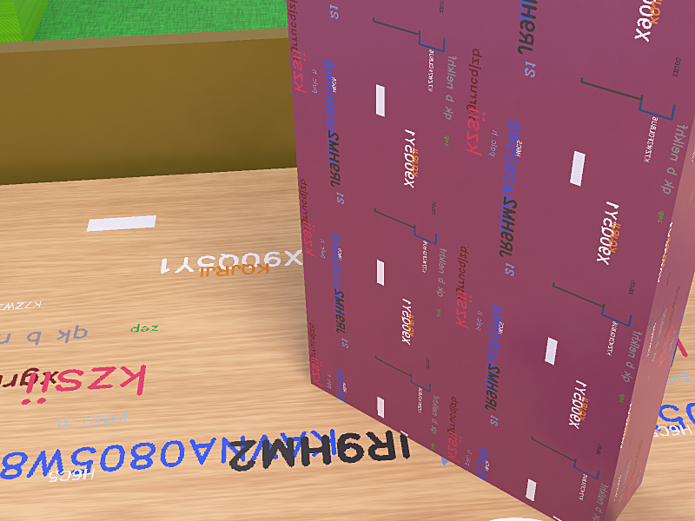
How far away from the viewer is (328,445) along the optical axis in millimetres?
559

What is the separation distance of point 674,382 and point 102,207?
17.95 inches

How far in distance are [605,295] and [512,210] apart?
55 mm

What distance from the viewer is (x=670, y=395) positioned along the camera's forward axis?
58.5 cm

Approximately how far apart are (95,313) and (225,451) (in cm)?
16.5

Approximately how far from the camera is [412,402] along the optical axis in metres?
0.54

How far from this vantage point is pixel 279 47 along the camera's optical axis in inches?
29.98

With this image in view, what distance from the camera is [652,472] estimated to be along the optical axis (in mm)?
537

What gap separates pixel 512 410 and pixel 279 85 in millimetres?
394

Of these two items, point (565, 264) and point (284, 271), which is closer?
point (565, 264)

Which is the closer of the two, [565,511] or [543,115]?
[543,115]

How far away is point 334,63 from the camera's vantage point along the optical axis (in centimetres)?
44.8

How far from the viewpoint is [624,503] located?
511 mm

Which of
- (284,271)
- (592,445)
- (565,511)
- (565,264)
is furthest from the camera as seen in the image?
(284,271)

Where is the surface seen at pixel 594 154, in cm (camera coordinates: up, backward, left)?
(4.3, -38.0, -9.9)

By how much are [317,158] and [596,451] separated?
203 mm

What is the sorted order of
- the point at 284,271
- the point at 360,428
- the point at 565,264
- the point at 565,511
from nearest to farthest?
1. the point at 565,264
2. the point at 565,511
3. the point at 360,428
4. the point at 284,271

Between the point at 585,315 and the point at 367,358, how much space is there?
0.16 m

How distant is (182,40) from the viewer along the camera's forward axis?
758mm

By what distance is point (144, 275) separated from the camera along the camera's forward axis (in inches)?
27.31

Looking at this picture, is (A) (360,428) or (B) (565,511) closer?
(B) (565,511)

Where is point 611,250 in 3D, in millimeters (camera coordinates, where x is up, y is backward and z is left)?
(4, -399, -111)

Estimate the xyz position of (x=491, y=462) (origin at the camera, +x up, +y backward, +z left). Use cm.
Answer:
(-11.1, -52.2, -7.9)
